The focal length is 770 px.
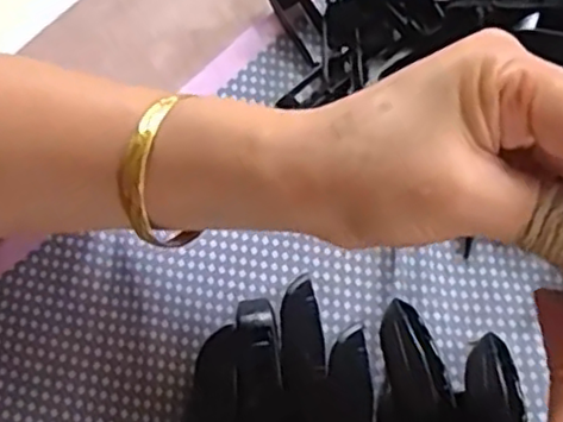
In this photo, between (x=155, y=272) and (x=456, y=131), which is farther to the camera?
(x=155, y=272)

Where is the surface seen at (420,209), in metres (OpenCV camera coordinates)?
(0.039, 0.000, 0.218)

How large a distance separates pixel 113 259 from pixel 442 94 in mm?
175

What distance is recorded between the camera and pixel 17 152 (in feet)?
0.885

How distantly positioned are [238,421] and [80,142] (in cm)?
12.5

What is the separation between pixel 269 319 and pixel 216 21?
0.496 feet

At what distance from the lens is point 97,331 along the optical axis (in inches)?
12.84

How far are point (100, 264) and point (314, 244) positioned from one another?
9.5 cm

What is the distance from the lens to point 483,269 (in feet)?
1.108

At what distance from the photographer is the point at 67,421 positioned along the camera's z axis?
1.024 feet

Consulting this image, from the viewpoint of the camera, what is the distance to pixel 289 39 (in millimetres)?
381

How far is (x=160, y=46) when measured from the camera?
0.370 meters

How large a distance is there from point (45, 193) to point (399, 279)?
5.98 inches

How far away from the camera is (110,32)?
0.374 m

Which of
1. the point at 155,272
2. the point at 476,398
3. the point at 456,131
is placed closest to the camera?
the point at 456,131

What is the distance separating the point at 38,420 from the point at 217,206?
4.96 inches

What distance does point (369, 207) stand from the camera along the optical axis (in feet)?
0.732

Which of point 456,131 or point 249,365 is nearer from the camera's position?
point 456,131

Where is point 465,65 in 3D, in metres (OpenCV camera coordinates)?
(0.053, -0.042, 0.223)

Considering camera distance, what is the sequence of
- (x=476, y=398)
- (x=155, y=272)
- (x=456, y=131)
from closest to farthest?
(x=456, y=131)
(x=476, y=398)
(x=155, y=272)

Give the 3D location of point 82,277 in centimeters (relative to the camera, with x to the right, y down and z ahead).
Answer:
(-8.7, 2.9, 33.3)

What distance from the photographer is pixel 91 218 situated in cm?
28.9
